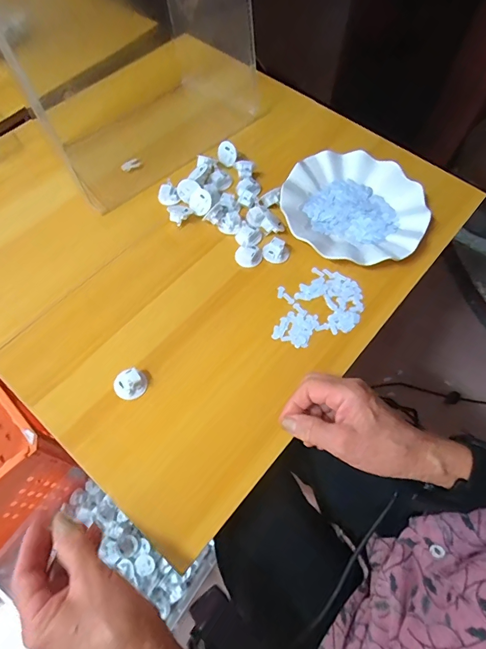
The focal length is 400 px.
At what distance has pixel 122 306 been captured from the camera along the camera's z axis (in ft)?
1.573

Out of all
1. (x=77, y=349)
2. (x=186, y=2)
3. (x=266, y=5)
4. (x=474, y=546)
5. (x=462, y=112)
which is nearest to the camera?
(x=474, y=546)

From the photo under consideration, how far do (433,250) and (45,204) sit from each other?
505 millimetres

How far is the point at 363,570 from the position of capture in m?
0.406

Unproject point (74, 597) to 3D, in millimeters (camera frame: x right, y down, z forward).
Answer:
(-119, 192, 281)

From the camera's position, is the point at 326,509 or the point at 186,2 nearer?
the point at 326,509

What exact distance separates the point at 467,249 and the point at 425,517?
89.2cm

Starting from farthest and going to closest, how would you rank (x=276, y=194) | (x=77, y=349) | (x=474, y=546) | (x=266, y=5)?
1. (x=266, y=5)
2. (x=276, y=194)
3. (x=77, y=349)
4. (x=474, y=546)

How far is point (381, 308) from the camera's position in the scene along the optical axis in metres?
0.470

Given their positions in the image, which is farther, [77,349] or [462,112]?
[462,112]

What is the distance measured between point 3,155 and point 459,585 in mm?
735

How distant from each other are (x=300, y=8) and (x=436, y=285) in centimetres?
74.8

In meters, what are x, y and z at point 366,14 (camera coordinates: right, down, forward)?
(0.308, -0.774, 0.998)

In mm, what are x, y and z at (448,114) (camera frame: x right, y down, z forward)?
(555, -565, 1076)

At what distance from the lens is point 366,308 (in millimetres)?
468

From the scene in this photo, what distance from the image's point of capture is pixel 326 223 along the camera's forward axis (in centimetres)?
51.7

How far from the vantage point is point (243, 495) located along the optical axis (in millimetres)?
401

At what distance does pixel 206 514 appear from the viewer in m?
0.378

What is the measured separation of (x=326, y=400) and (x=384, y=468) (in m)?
0.071

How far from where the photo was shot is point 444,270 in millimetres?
1058

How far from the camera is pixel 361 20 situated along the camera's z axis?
3.330 feet

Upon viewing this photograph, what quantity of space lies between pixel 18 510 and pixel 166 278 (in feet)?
1.621

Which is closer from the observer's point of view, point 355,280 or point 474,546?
point 474,546
